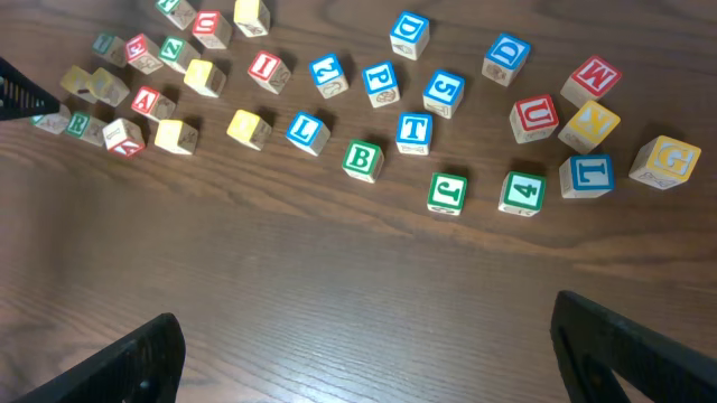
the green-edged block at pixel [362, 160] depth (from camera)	34.3 centimetres
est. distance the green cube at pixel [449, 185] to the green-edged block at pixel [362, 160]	8.3 centimetres
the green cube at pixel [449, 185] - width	3.1 centimetres
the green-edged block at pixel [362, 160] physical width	3.5 centimetres
